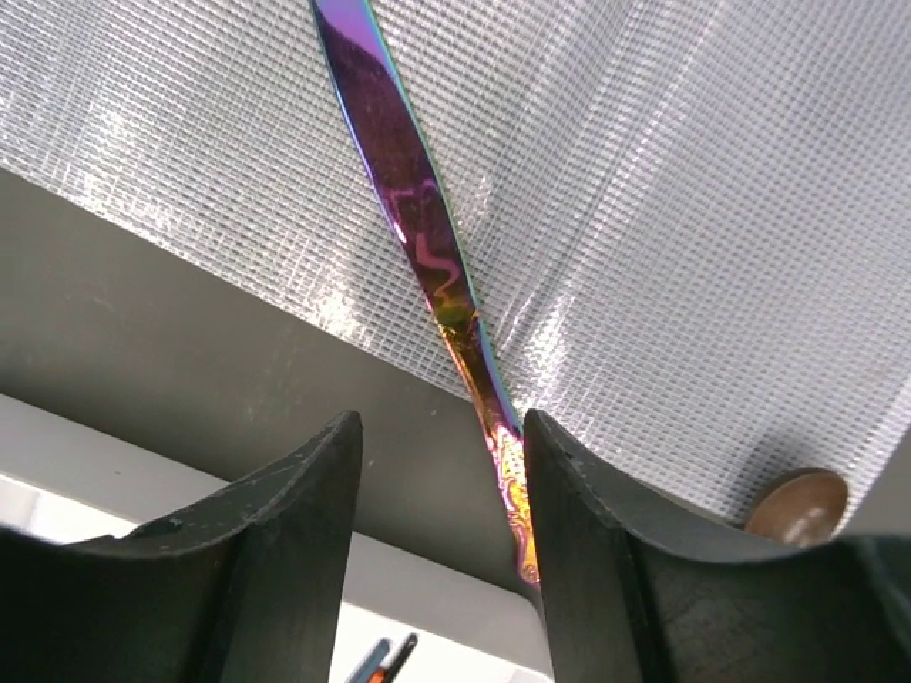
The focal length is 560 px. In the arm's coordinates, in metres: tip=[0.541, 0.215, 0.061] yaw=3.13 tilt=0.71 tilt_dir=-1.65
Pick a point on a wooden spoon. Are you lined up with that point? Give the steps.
Wooden spoon: at (799, 512)
Where the gripper would land, going straight down: (436, 389)
Error right in the picture: about 0.122 m
Error up in the picture: about -0.040 m
Picture right, in the arm's axes = (cos(yaw), sin(yaw)) = (cos(3.13), sin(3.13)) = (-1.000, 0.012)
Picture up, in the arm's axes = (-sin(yaw), cos(yaw)) = (-0.012, -1.000)
Move = error right * picture right + error up * picture up = 0.122 * (-1.000, 0.012) + (-0.040) * (-0.012, -1.000) = (-0.122, 0.041) m
Target = tip + move = (0.541, 0.215) + (-0.122, 0.041) = (0.419, 0.256) m
Distance to move = sqrt((-0.122)^2 + 0.041^2) = 0.129 m
Lined up (within 0.02 m)? 0.129 >= 0.02, so no
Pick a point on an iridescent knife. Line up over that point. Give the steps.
Iridescent knife: at (377, 113)
Where the gripper would land, going straight down: (436, 389)
Error right in the picture: about -0.018 m
Error up in the picture: about 0.085 m
Picture right, in the arm's axes = (cos(yaw), sin(yaw)) = (cos(3.13), sin(3.13)) = (-1.000, 0.012)
Picture up, in the arm's axes = (-sin(yaw), cos(yaw)) = (-0.012, -1.000)
Move = error right * picture right + error up * picture up = -0.018 * (-1.000, 0.012) + 0.085 * (-0.012, -1.000) = (0.017, -0.085) m
Target = tip + move = (0.541, 0.215) + (0.017, -0.085) = (0.558, 0.130) m
Distance to move = sqrt(0.017^2 + (-0.085)^2) = 0.087 m
Lined up before moving (within 0.02 m)? 0.087 >= 0.02, so no
